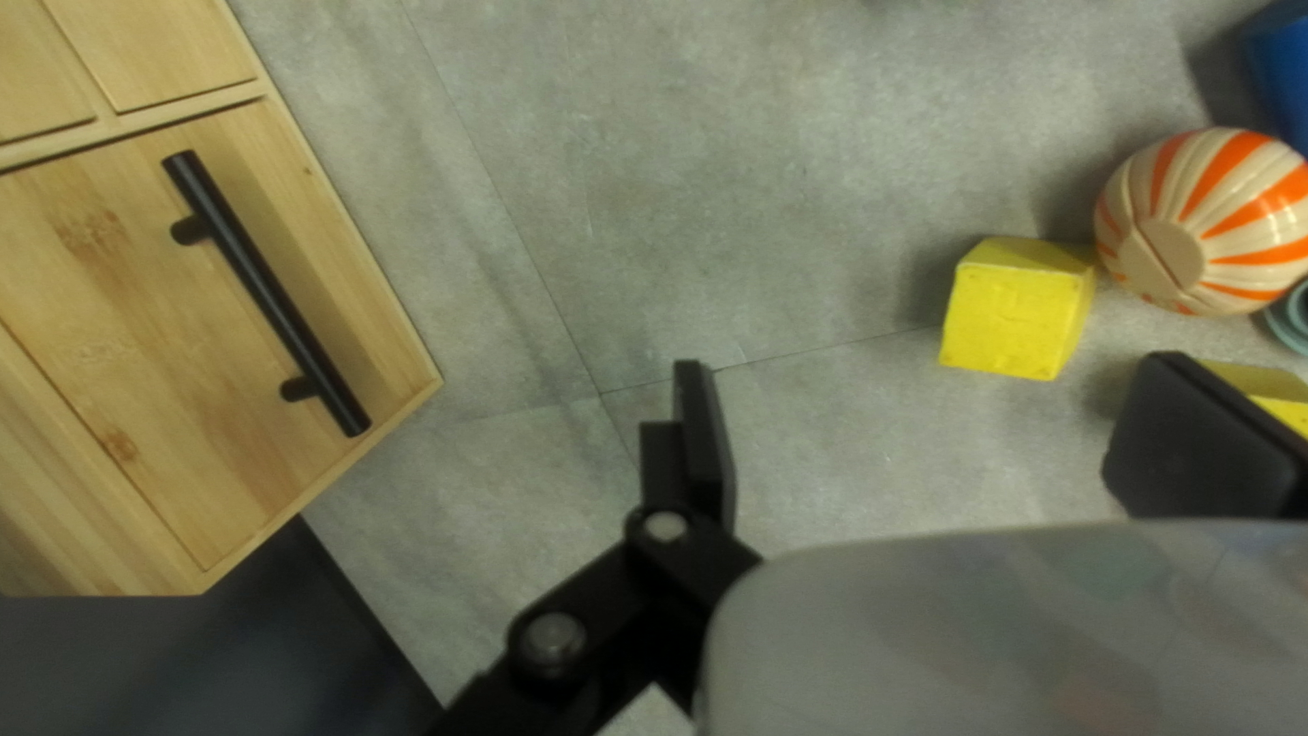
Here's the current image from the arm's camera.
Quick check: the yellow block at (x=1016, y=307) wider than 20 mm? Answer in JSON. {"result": true}
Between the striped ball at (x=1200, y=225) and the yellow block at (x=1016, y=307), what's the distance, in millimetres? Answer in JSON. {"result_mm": 56}
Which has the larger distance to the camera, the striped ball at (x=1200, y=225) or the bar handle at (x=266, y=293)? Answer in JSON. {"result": "bar handle"}
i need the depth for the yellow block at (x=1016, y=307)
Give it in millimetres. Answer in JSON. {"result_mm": 241}
